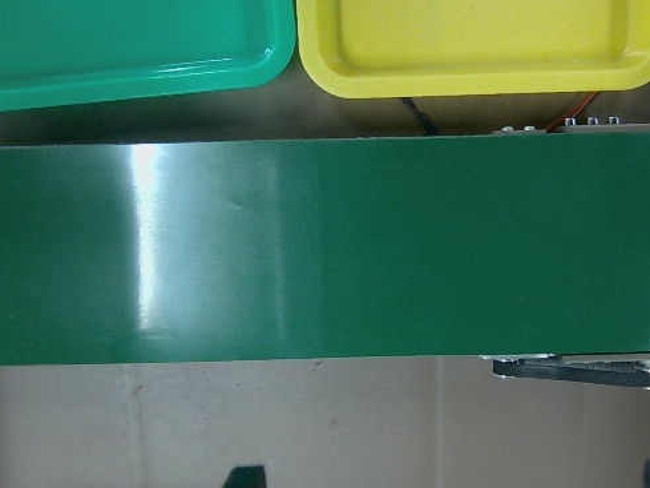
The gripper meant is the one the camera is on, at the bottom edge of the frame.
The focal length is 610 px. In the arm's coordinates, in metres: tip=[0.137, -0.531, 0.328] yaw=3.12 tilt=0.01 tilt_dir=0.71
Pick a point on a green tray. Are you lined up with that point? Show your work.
Green tray: at (93, 17)
Going straight down, the gripper lands at: (427, 301)
Gap right in the picture ≈ -0.243 m
Gap up in the picture ≈ 0.205 m
Picture right, in the arm's axes = (cos(yaw), sin(yaw)) = (cos(3.12), sin(3.12)) = (-1.000, 0.022)
Picture up, in the arm's axes = (-sin(yaw), cos(yaw)) = (-0.022, -1.000)
Move = gap right * picture right + gap up * picture up = -0.243 * (-1.000, 0.022) + 0.205 * (-0.022, -1.000) = (0.238, -0.210) m
New position = tip + move = (0.137, -0.531) + (0.238, -0.210) = (0.375, -0.741) m
Length of the move = sqrt(0.238^2 + (-0.210)^2) = 0.317 m
Lined up (within 0.02 m)? 0.317 >= 0.02, so no
